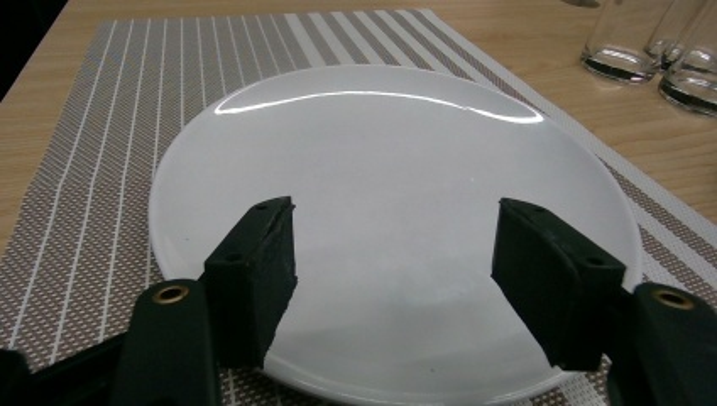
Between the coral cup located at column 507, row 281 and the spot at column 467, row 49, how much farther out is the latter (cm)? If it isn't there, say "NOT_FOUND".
NOT_FOUND
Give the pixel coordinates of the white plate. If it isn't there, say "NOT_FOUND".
column 389, row 153
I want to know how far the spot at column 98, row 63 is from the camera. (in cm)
25.1 centimeters
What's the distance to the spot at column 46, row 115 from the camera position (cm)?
20.4 centimeters
